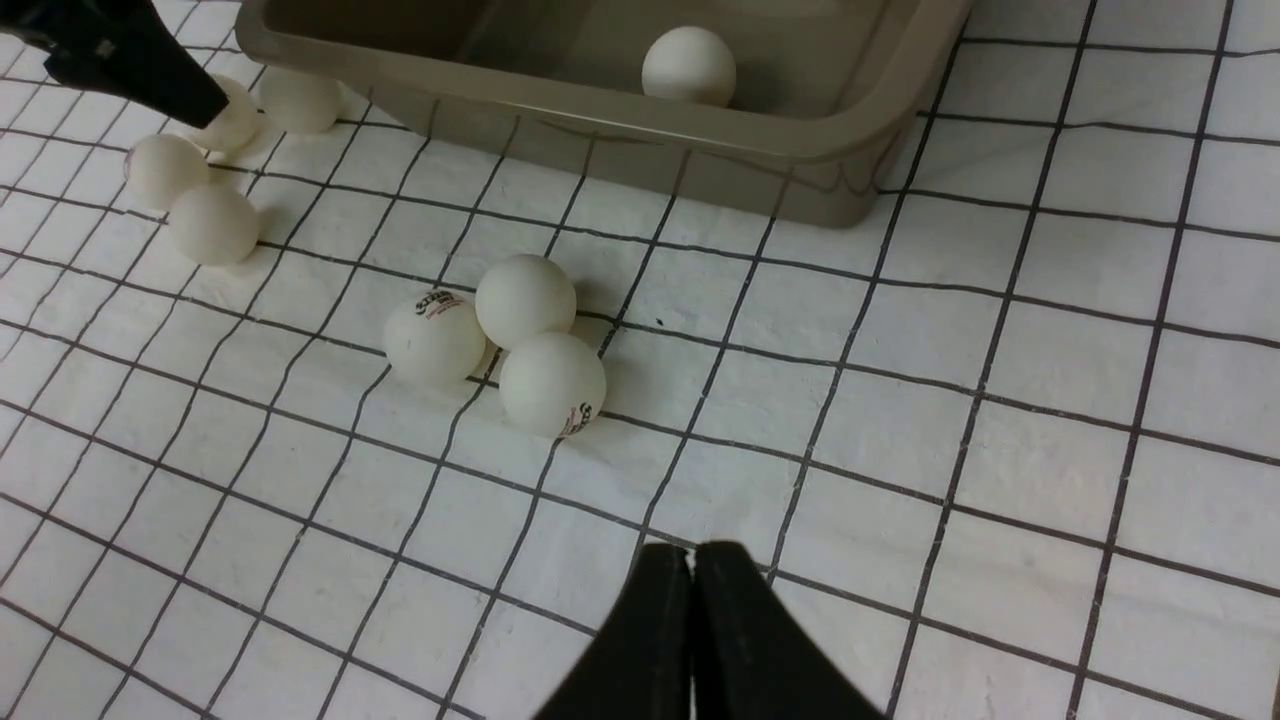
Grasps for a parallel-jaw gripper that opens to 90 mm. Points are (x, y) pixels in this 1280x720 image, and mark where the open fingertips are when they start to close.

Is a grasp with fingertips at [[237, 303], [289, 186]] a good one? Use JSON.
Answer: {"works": false, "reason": "slips"}

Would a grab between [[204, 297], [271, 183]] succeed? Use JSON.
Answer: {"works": true}

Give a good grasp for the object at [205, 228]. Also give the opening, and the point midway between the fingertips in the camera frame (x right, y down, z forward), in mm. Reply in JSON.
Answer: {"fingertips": [[174, 263], [284, 211]], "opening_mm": 64, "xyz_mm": [-215, -69, 455]}

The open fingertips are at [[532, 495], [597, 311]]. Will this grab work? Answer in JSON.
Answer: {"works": true}

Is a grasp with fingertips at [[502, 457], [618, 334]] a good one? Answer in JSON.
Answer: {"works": true}

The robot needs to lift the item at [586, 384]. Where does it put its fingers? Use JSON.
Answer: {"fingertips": [[505, 453], [624, 345]]}

